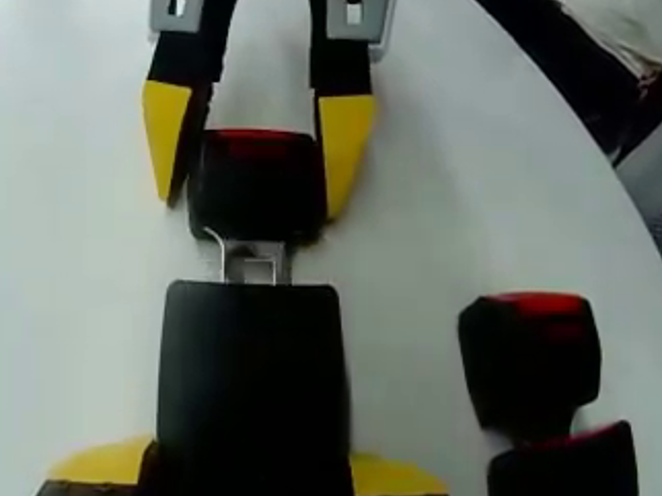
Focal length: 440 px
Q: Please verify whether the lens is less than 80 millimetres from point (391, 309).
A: no
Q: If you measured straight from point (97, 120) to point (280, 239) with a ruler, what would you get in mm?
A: ~123 millimetres
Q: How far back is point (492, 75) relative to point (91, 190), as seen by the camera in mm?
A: ~143 millimetres
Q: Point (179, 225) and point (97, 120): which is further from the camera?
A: point (97, 120)
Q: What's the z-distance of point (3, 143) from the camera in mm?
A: ~176 millimetres
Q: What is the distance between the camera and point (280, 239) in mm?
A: ~167 millimetres
